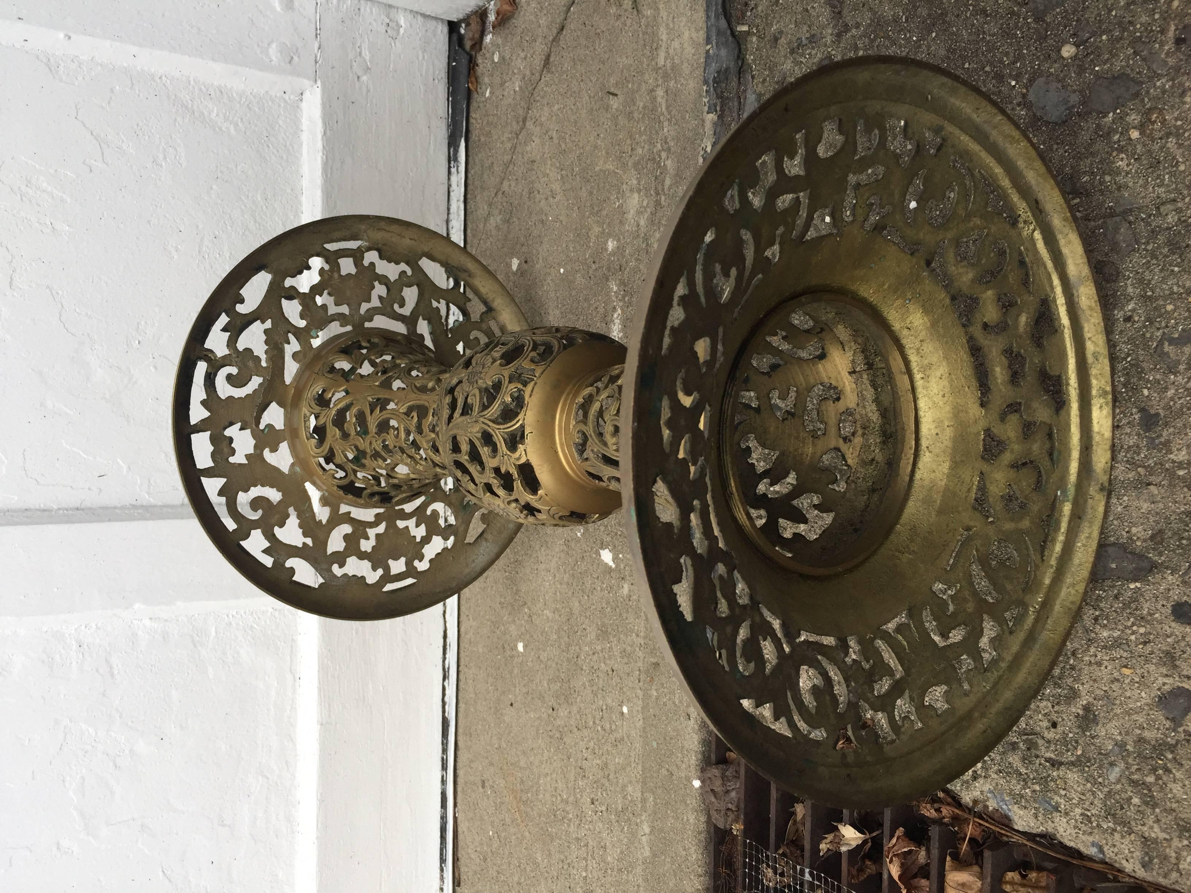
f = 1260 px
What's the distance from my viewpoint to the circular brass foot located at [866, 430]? 59.1 centimetres.
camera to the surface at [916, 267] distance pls 57.0 centimetres.
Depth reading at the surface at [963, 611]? 56.6 centimetres.
